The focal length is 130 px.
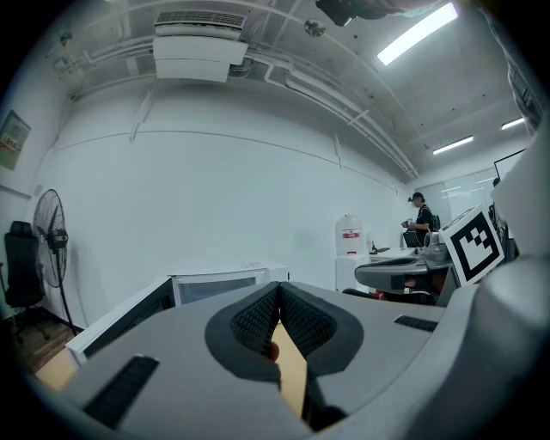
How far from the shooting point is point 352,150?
1975mm

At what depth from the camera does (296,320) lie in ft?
0.268

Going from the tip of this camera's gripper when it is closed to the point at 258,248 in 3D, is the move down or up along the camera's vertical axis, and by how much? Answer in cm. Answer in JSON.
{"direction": "down", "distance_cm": 20.4}

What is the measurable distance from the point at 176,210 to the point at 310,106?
2376 mm

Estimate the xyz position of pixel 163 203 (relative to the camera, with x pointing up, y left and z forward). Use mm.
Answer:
(123, 870, 820)

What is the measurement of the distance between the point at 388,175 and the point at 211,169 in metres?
3.824

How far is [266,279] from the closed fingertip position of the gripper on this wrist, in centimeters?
39.5

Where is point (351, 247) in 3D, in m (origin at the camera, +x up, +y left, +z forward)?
(-0.328, -0.852, 1.337)

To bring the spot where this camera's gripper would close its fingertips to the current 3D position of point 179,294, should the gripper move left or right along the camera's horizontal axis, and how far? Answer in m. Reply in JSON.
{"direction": "left", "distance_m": 0.326}

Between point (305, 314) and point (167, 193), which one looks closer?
point (305, 314)

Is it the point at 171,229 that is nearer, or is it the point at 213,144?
the point at 171,229

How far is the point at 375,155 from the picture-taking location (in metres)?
2.421

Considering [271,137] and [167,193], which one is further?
[271,137]

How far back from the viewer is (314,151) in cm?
154.2

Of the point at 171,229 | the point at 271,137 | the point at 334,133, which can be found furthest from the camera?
the point at 334,133

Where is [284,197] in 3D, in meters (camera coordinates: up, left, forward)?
(0.217, -0.080, 1.267)

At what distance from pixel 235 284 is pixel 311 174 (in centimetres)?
136.1

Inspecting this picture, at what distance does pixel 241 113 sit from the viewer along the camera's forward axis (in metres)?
1.189

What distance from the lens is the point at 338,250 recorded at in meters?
1.458

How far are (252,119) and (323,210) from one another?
4.336 ft

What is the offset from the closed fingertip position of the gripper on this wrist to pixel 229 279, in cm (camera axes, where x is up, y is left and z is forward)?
(-15.8, 17.1, 30.3)

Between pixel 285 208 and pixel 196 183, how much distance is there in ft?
2.723

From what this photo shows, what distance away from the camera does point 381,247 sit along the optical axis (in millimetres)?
2024

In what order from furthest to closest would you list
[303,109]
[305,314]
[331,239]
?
[303,109], [331,239], [305,314]

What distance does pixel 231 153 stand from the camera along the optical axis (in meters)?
1.100

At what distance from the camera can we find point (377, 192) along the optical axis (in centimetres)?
217.5

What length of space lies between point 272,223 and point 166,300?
38.50 inches
